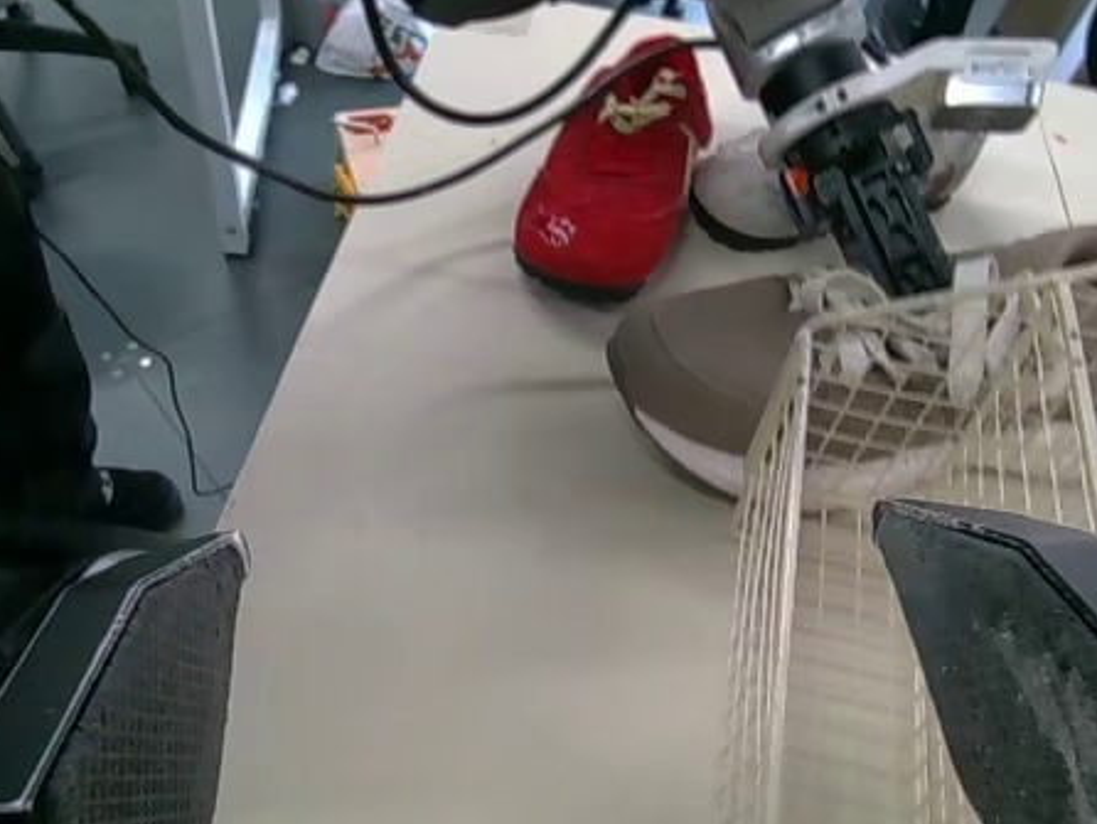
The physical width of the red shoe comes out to 7 cm.
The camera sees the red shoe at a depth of 44 cm.
